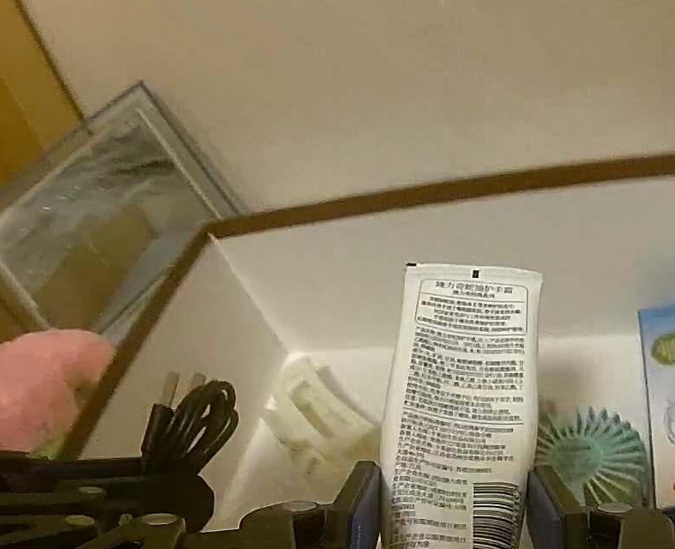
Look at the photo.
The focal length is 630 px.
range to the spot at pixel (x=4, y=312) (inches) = 19.1
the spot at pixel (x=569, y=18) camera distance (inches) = 16.0
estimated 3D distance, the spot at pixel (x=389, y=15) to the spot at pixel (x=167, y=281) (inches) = 10.0
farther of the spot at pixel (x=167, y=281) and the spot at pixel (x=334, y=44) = spot at pixel (x=334, y=44)
